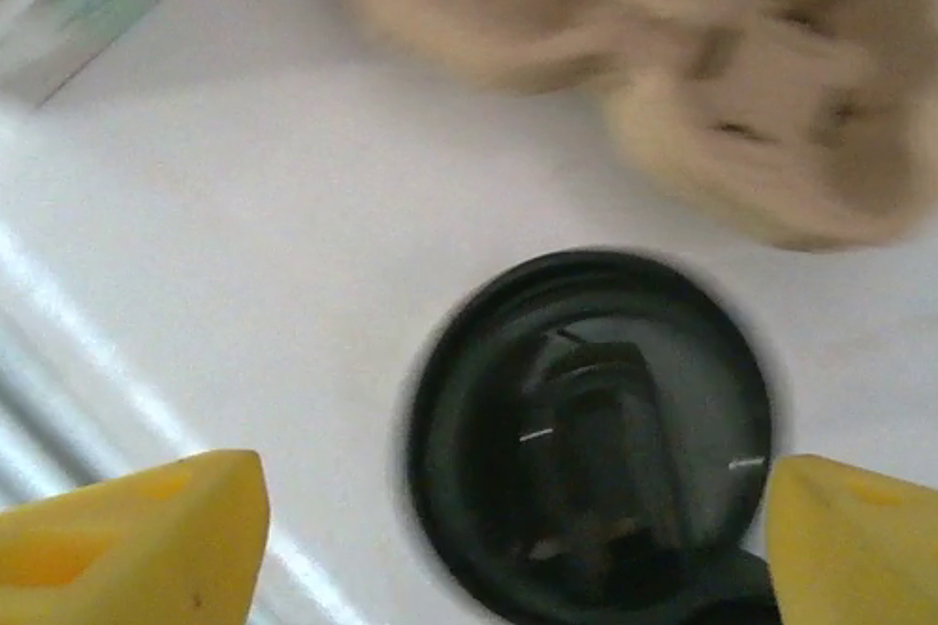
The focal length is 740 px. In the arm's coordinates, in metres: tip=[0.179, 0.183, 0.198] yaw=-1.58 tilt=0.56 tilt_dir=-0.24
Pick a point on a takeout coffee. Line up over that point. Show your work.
Takeout coffee: at (590, 437)
Where the gripper would land: (472, 402)
Offset right in the picture ~ 0.025 m
Offset up in the picture ~ -0.007 m
Picture right, in the arm's axes = (cos(yaw), sin(yaw)) = (cos(-1.58), sin(-1.58)) = (-0.009, -1.000)
Picture up, in the arm's axes = (-sin(yaw), cos(yaw)) = (1.000, -0.009)
Move = offset right * picture right + offset up * picture up = 0.025 * (-0.009, -1.000) + (-0.007) * (1.000, -0.009) = (-0.007, -0.025) m
Goal = tip + move = (0.179, 0.183) + (-0.007, -0.025) = (0.172, 0.158) m
Length of the move = sqrt((-0.007)**2 + (-0.025)**2) = 0.026 m
Lined up before moving (within 0.02 m)? 0.026 >= 0.02, so no
